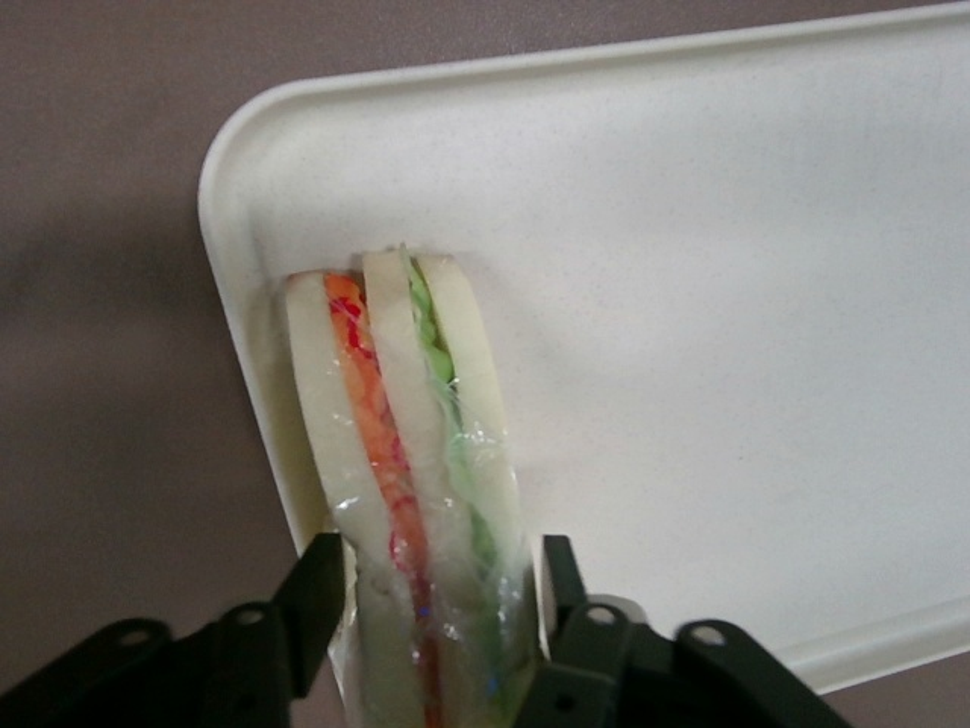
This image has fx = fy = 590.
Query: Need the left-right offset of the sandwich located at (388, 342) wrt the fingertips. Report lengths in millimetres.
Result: left 13
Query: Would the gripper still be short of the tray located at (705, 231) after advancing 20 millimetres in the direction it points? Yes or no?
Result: yes
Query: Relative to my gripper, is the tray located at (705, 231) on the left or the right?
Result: right
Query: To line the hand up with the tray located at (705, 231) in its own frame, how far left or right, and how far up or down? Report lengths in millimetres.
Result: right 83 / up 92
